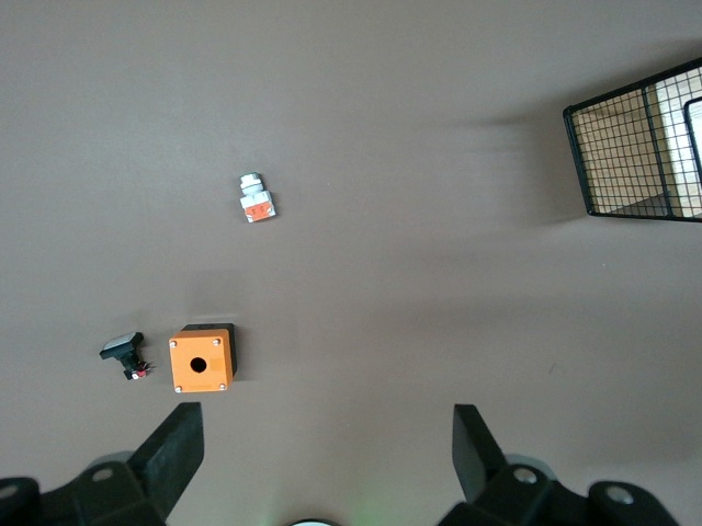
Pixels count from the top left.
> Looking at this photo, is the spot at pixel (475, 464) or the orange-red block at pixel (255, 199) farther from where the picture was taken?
orange-red block at pixel (255, 199)
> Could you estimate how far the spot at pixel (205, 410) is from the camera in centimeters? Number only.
64.7
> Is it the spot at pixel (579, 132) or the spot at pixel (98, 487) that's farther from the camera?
spot at pixel (579, 132)
